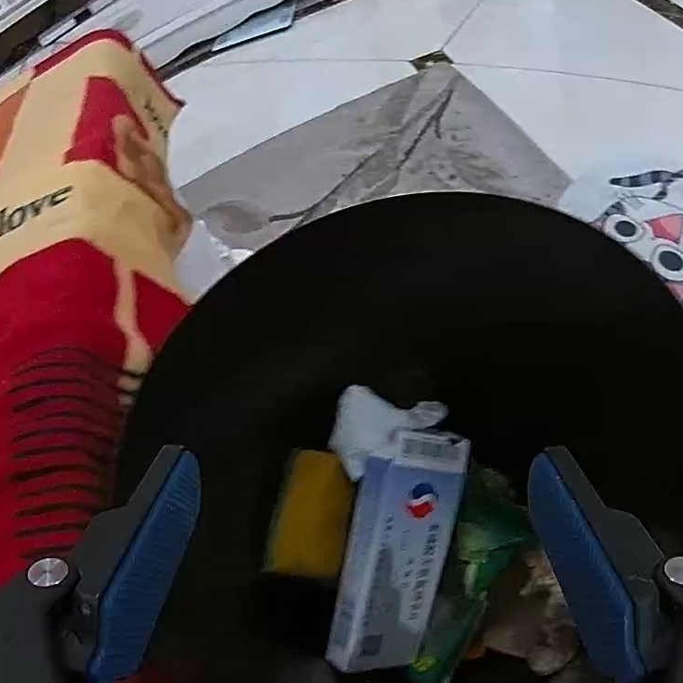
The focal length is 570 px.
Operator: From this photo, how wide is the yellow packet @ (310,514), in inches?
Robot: 1.5 in
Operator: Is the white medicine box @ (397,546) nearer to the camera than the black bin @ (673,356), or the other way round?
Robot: the black bin
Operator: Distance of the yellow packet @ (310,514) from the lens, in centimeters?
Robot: 27.4 cm
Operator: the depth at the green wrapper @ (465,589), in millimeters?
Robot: 267 mm
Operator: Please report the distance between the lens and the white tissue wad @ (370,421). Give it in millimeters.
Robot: 283 mm
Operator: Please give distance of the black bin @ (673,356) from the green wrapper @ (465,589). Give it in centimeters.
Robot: 17.1 cm
